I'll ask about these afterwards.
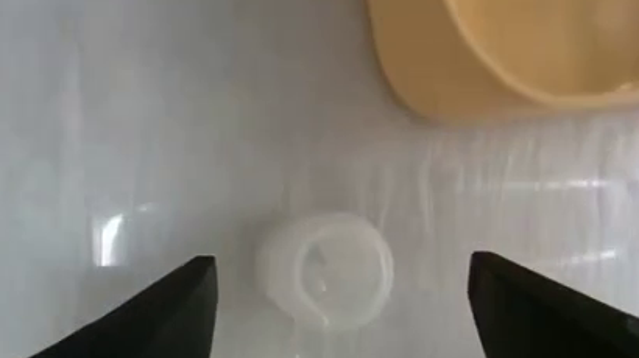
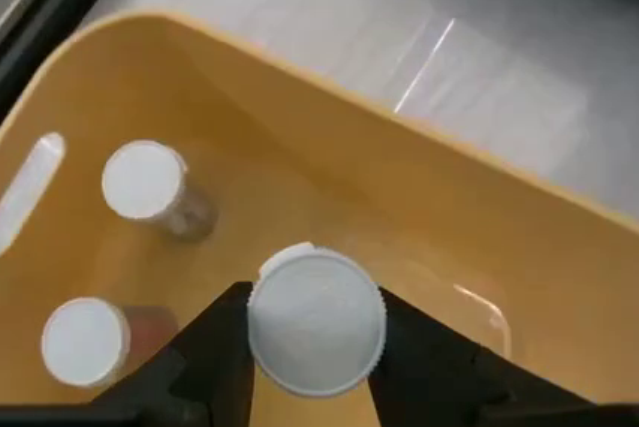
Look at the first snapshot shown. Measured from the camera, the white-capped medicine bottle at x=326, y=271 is 19 cm away.
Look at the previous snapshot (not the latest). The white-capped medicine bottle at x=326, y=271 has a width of 5 cm.
